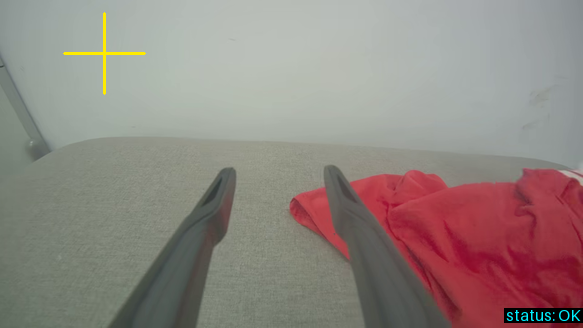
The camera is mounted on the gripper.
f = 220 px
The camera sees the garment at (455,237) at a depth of 19.0 cm.
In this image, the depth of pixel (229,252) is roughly 21.6 cm.
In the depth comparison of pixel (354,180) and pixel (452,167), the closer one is pixel (354,180).
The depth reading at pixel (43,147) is 60.7 cm.
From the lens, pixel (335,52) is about 51.2 cm away.
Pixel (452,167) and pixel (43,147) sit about 103.1 cm from each other.
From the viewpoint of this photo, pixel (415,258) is 20.6 cm away.
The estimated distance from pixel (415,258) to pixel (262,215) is 16.2 cm.
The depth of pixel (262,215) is 25.8 cm.
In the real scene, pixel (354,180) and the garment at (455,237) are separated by 15.2 cm, point to point.
